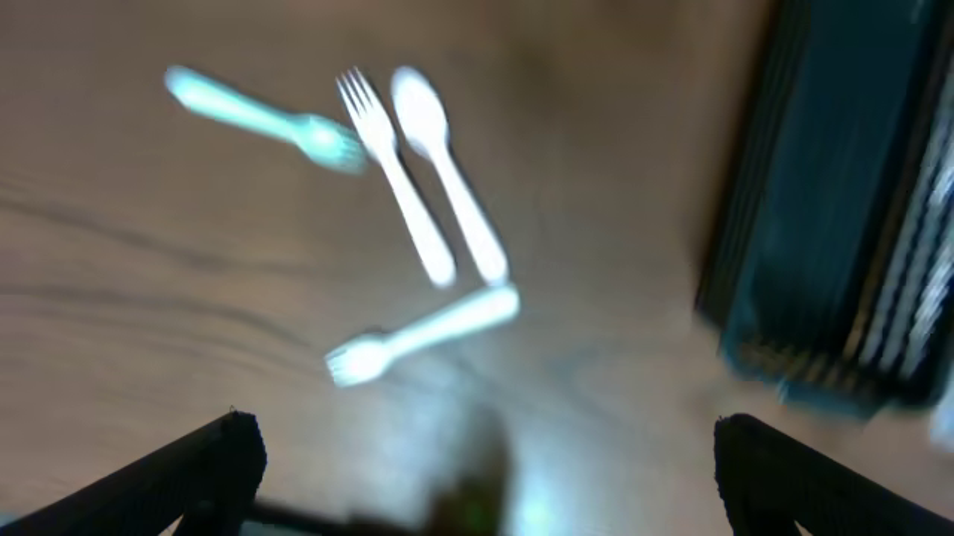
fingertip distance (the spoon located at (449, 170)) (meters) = 0.288
